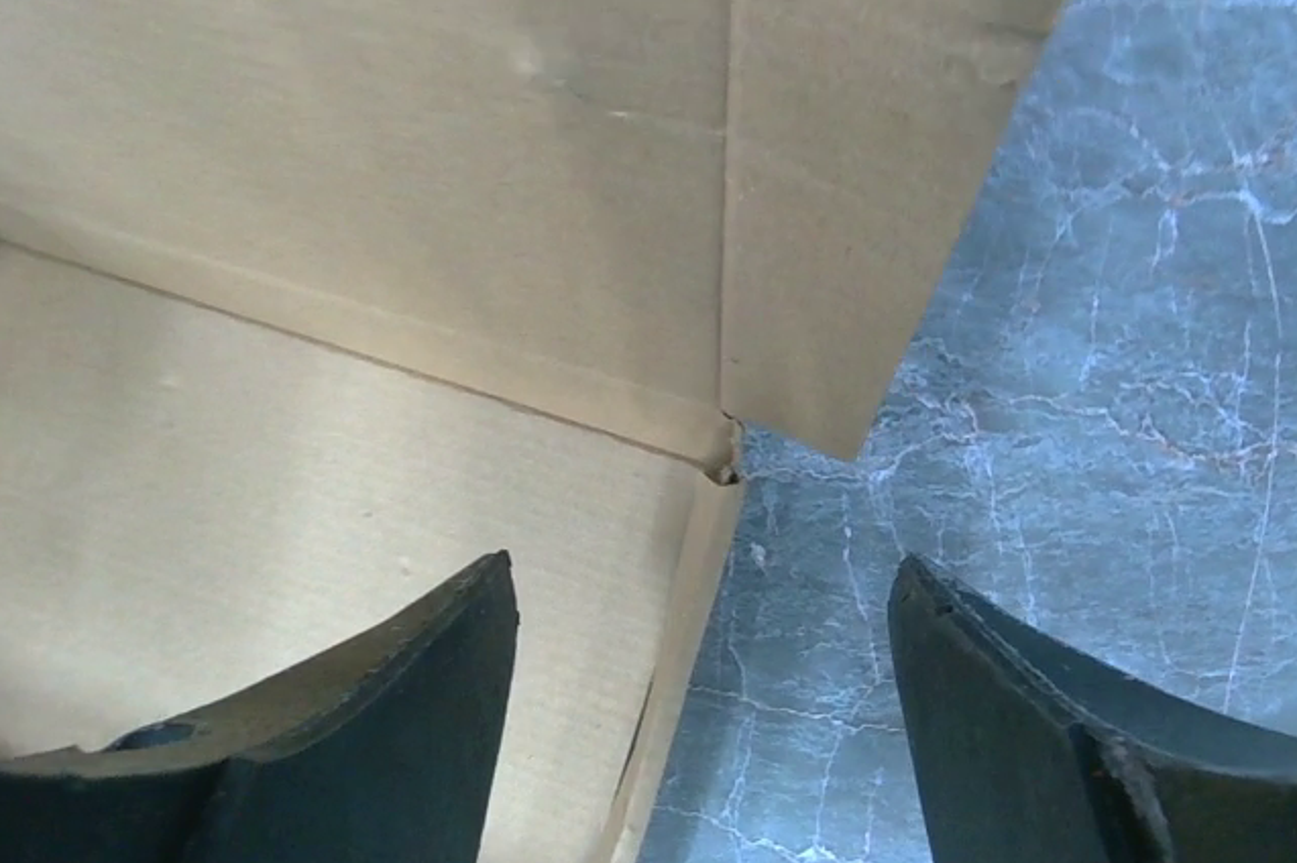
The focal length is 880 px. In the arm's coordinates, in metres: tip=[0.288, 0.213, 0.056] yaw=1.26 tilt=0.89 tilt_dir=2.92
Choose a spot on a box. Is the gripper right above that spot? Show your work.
Box: pixel (357, 267)
Spot straight below the gripper: (721, 552)
Offset right in the image ≈ -0.061 m
Offset up in the image ≈ 0.054 m
Image right, in the arm's axes = (cos(yaw), sin(yaw)) = (cos(1.26), sin(1.26)) = (0.306, 0.952)
Image up, in the arm's axes = (-sin(yaw), cos(yaw)) = (-0.952, 0.306)
Move = offset right * image right + offset up * image up = -0.061 * (0.306, 0.952) + 0.054 * (-0.952, 0.306) = (-0.070, -0.042) m
Target = tip + move = (0.288, 0.213) + (-0.070, -0.042) = (0.218, 0.171) m
Distance to move = sqrt((-0.070)^2 + (-0.042)^2) = 0.082 m
Lined up (within 0.02 m)? 0.082 >= 0.02, so no
